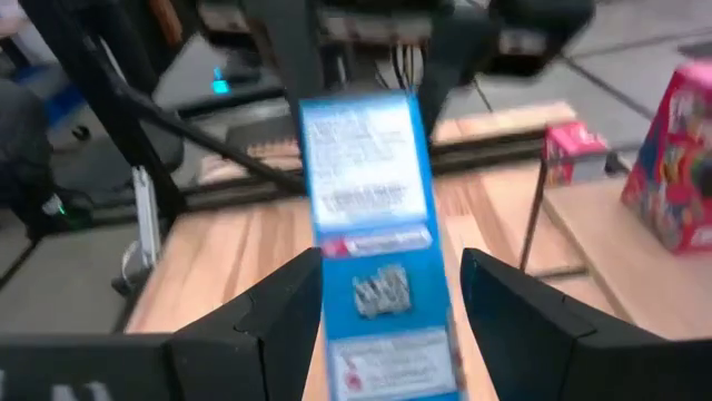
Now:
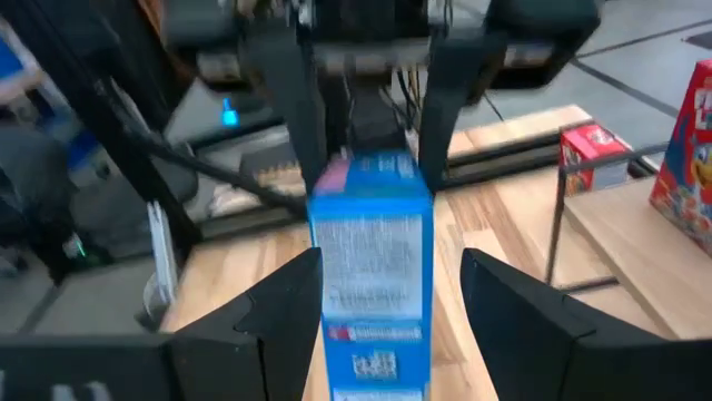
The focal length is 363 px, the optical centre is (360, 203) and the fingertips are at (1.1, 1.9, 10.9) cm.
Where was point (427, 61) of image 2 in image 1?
[425, 38]
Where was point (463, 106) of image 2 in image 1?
[455, 87]
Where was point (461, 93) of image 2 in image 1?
[456, 69]
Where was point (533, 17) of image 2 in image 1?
[531, 7]
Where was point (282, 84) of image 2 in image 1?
[285, 40]
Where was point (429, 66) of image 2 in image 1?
[428, 42]
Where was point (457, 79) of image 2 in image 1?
[454, 56]
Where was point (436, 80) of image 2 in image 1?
[434, 55]
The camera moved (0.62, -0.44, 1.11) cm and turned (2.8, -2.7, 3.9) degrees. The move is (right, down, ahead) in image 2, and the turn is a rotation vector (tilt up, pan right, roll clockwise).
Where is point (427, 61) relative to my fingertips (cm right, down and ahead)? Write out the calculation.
Same point in image 1: (425, 38)
Lens distortion: small
Corrected for the turn = (425, 38) rotated by (-2.8, 2.7, -3.9) degrees = (431, 53)
Disparity in y = 53 - 61 = -8 px, too small to triangulate
Depth by eye ≈ 17.2 cm
Right of the camera = (x - centre x) × depth / focal length = (427 - 360) × 17.2 / 363 = 3.2 cm
Down from the camera = (y - centre y) × depth / focal length = (61 - 203) × 17.2 / 363 = -6.7 cm
From the fingertips = (right, down, depth) - fingertips = (3.2, -6.7, 17.2) - (1.1, 1.9, 10.9) = (2.1, -8.6, 6.3) cm
Would closing now pinch that exact spot? no
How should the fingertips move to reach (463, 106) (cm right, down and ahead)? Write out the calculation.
Same point in image 1: (455, 87)
Lens distortion: small
Corrected for the turn = (455, 87) rotated by (-2.8, 2.7, -3.9) degrees = (464, 98)
Disparity in y = 98 - 106 = -8 px, too small to triangulate
Depth by eye ≈ 15.5 cm
Right of the camera = (x - centre x) × depth / focal length = (463 - 360) × 15.5 / 363 = 4.4 cm
Down from the camera = (y - centre y) × depth / focal length = (106 - 203) × 15.5 / 363 = -4.1 cm
From the fingertips = (right, down, depth) - fingertips = (4.4, -4.1, 15.5) - (1.1, 1.9, 10.9) = (3.3, -6.0, 4.6) cm
Would closing now pinch that exact spot? no
